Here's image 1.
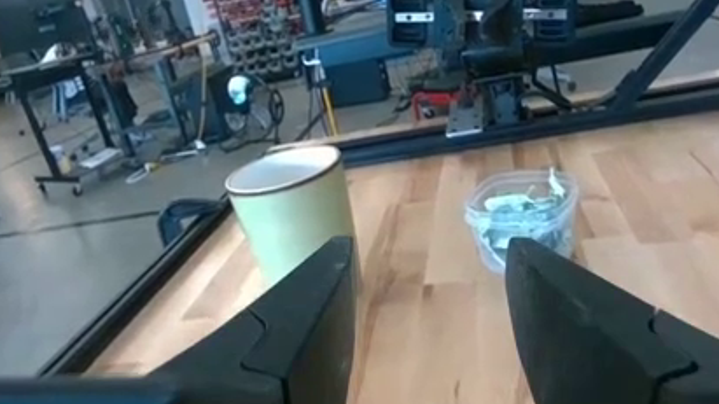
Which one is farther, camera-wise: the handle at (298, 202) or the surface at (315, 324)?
The handle at (298, 202)
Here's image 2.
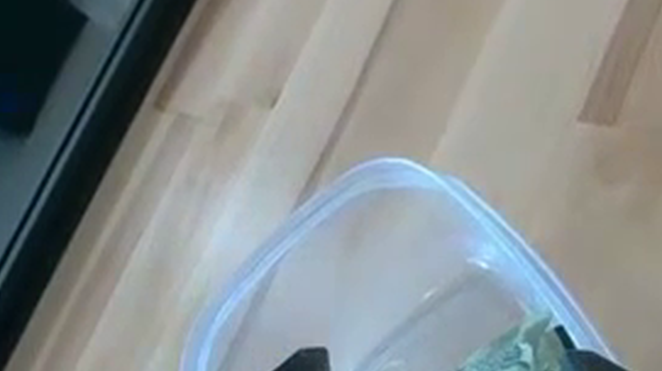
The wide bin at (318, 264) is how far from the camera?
25.8 centimeters
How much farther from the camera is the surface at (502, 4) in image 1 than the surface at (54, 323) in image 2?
15.1 centimeters
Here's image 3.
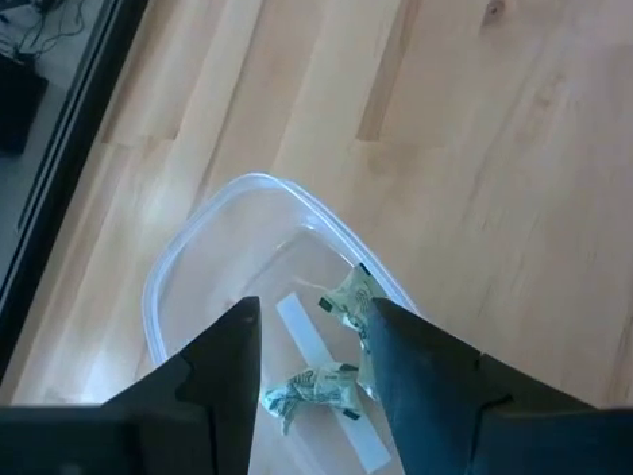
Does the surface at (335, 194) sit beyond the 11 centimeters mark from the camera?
Yes
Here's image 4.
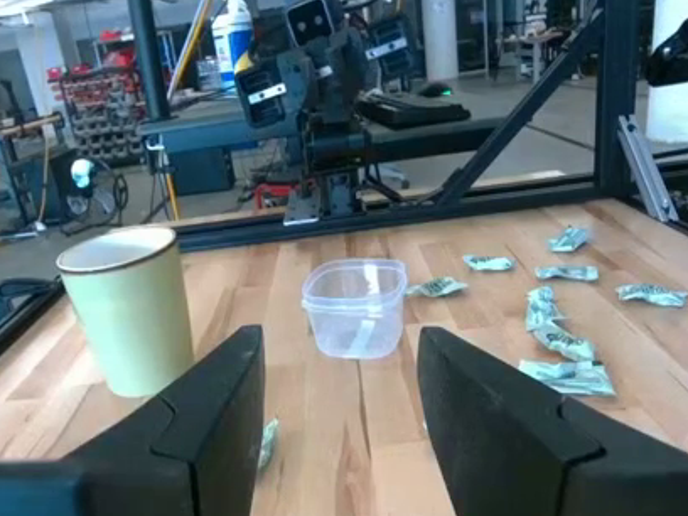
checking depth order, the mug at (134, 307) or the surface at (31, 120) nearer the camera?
The mug at (134, 307)
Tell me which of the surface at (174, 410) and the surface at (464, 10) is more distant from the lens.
The surface at (464, 10)
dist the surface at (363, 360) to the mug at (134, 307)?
17.9 centimeters
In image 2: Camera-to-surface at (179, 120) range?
35.0 centimeters
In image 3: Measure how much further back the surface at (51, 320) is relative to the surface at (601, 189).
13.3 centimeters
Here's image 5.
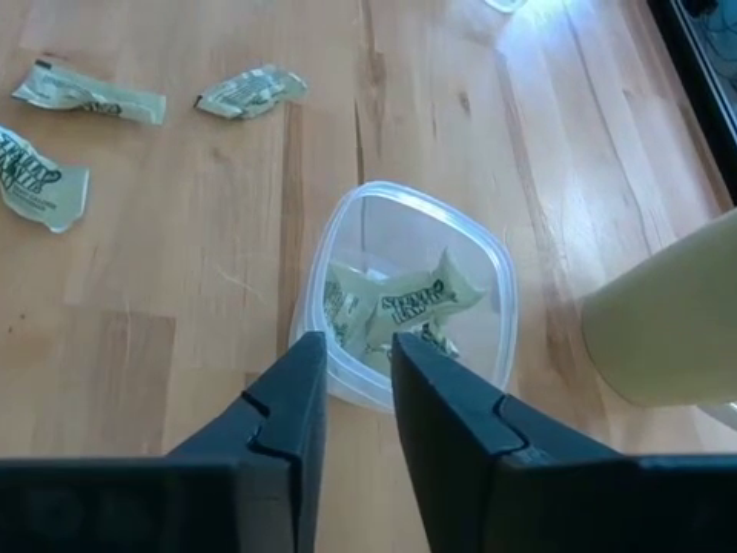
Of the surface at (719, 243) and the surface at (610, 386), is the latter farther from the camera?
Yes
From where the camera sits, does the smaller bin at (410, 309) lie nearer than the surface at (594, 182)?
Yes
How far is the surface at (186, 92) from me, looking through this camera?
25.0 centimeters
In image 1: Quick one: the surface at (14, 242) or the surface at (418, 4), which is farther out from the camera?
The surface at (14, 242)
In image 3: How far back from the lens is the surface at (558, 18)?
18.2 centimeters
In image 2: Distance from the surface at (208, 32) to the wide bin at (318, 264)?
15.1 centimeters
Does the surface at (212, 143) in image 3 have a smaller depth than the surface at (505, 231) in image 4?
Yes
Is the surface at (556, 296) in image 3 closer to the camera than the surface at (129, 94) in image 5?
Yes
